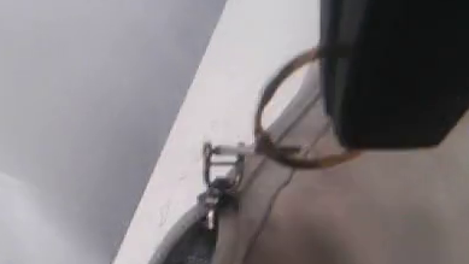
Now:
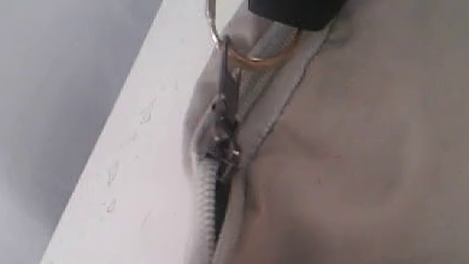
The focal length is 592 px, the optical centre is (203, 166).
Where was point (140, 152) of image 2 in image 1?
[191, 191]
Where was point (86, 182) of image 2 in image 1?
[138, 222]
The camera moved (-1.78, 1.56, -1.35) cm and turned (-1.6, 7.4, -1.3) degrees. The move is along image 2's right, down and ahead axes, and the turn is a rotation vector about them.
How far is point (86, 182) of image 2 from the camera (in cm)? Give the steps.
In image 1: (138, 222)
Lens distortion: small
Corrected for the turn = (138, 222) rotated by (1.6, -7.4, 1.3) degrees = (58, 204)
Disparity in x = 58 - 86 = -28 px
Pixels from centre = 58 - 203 = -145 px
Depth = (focal length * move right - pixels from centre * move ahead) / disparity = (592 * (-1.78) - (-145) * (-1.35)) / (-28) = (-1053.76 - 195.75) / (-28) = -1249.51 / (-28) = 44.6 cm
